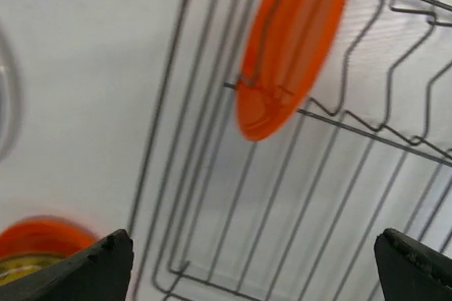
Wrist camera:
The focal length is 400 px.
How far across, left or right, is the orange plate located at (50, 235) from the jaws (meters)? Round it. left 0.21 meters
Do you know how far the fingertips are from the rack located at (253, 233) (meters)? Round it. 0.24 meters
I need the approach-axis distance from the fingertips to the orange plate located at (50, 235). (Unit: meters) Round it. 0.14 meters
